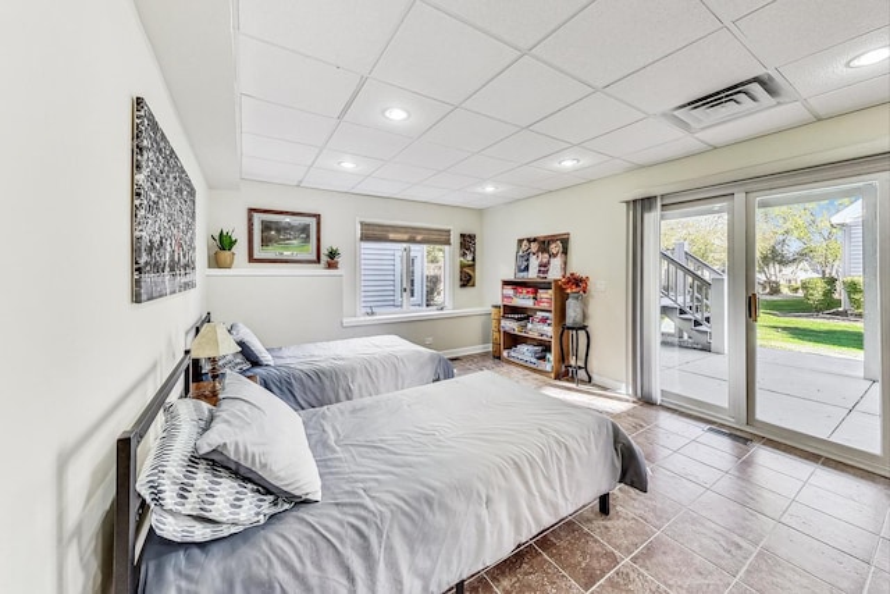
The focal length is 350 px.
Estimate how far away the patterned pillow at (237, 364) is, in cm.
282.2
